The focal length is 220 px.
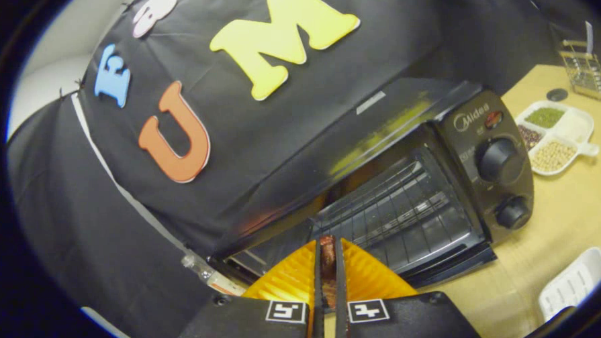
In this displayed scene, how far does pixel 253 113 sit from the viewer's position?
0.531 m

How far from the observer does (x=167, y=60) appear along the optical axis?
1.693 feet

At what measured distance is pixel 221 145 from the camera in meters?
0.577

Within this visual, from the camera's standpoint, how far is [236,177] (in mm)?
601

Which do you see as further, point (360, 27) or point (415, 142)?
point (360, 27)

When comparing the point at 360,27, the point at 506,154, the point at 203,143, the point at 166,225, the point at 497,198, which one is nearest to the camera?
the point at 506,154

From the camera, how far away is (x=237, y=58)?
490 millimetres

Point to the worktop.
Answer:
[573, 214]

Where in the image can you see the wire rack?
(398,214)

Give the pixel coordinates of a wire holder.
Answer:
(586, 73)

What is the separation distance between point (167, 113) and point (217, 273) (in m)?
0.546

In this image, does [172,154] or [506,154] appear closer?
[506,154]

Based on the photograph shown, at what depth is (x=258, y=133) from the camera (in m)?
0.547

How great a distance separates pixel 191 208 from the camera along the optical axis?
680mm

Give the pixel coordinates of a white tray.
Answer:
(573, 291)

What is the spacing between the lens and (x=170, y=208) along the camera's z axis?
27.66 inches

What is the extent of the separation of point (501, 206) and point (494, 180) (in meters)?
0.042

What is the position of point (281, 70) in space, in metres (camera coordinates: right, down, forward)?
(-0.054, -0.278, 0.482)

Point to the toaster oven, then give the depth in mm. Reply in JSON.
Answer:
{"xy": [405, 180], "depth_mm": 325}

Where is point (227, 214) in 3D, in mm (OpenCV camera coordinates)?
(-238, 167, 654)

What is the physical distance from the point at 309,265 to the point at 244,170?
509 millimetres

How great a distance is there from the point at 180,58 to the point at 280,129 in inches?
17.11
